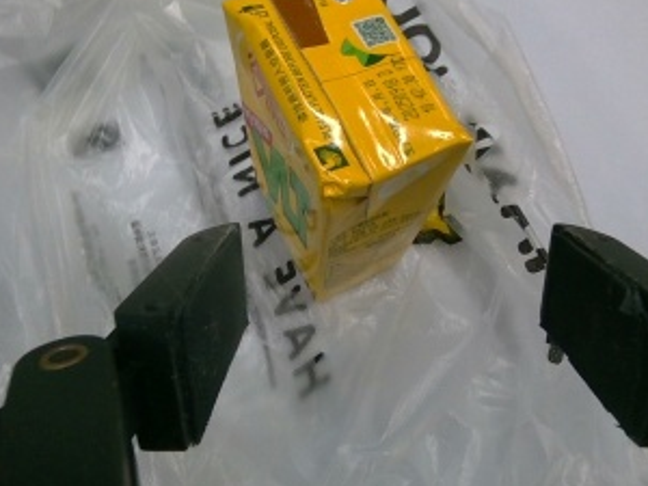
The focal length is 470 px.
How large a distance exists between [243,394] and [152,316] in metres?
0.13

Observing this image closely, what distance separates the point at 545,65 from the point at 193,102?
19.3 centimetres

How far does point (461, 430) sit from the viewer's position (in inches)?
7.25

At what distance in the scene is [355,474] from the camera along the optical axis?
0.587 ft

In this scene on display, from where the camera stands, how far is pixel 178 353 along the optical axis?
71mm

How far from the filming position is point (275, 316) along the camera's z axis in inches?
7.89

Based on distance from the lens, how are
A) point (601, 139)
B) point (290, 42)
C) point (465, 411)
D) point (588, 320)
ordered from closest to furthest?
1. point (588, 320)
2. point (290, 42)
3. point (465, 411)
4. point (601, 139)

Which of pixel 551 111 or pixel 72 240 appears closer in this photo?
pixel 72 240

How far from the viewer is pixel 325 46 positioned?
0.12 m

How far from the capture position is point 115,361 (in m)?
0.07

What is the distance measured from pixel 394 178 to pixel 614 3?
27.0 centimetres

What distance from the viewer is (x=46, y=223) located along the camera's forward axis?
0.20m

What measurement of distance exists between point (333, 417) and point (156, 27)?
0.624 feet

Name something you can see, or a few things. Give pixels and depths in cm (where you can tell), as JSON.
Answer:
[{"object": "yellow drink carton", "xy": [344, 111], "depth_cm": 11.1}, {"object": "crumpled clear plastic bag", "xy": [42, 197]}]

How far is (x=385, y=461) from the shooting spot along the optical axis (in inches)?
7.10

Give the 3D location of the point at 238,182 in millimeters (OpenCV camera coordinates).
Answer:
(-39, -28, 222)

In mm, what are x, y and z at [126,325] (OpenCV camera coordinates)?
(-28, 12, 70)

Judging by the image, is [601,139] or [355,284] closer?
[355,284]
